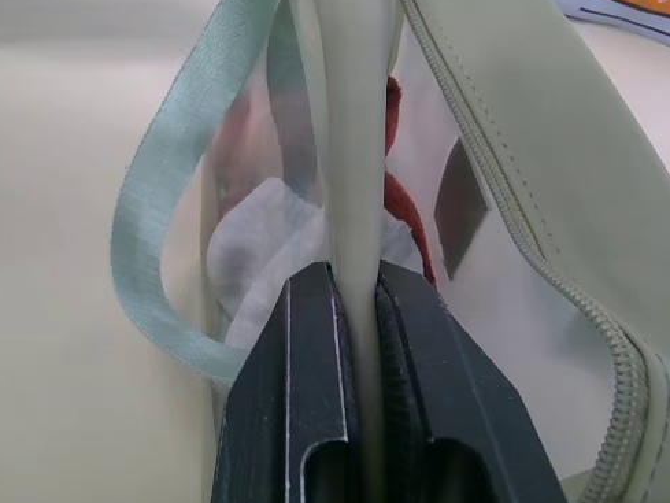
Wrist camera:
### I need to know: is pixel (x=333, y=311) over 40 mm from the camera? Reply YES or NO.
YES

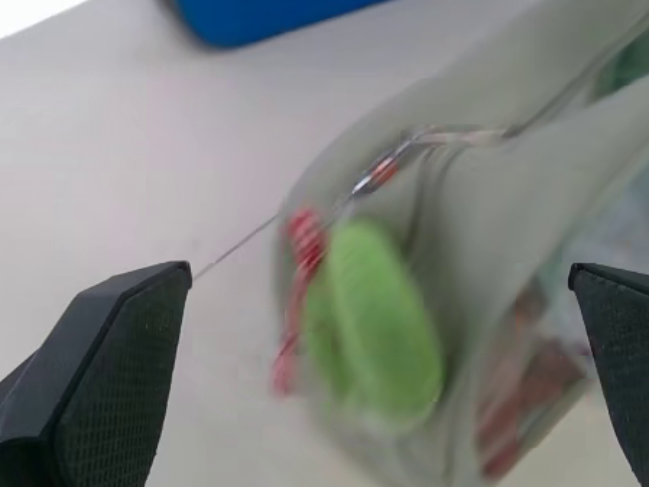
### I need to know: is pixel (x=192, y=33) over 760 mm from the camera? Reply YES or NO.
NO

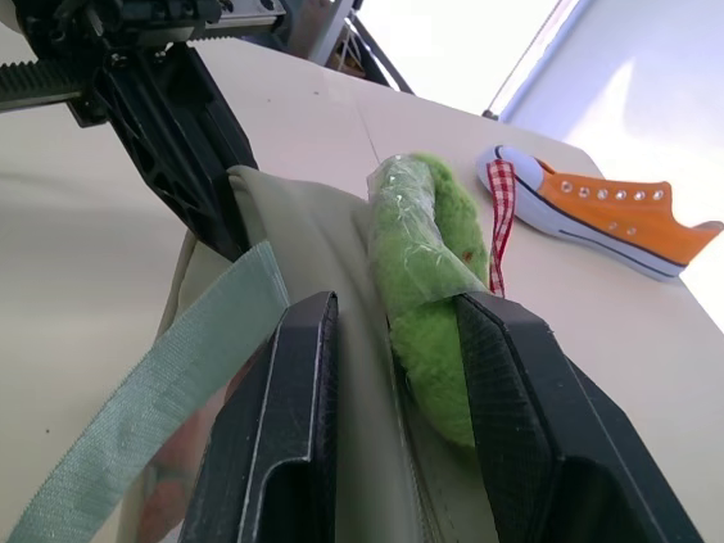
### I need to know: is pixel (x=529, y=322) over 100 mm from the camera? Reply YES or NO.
NO

